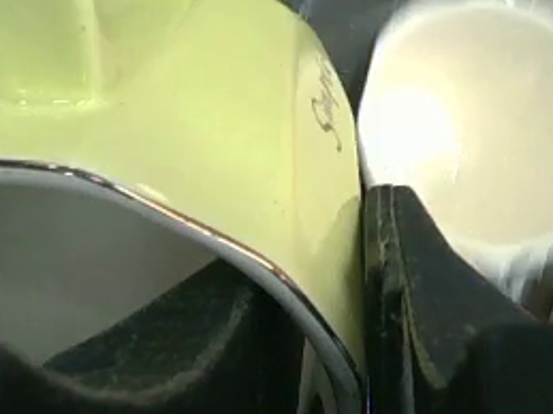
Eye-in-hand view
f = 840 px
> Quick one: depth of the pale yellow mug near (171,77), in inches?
Roughly 4.5 inches
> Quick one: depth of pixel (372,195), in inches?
Roughly 5.4 inches
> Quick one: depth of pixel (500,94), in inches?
Roughly 9.6 inches
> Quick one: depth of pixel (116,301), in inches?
Roughly 6.0 inches
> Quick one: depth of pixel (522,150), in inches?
Roughly 9.5 inches
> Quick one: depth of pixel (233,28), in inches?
Roughly 5.4 inches
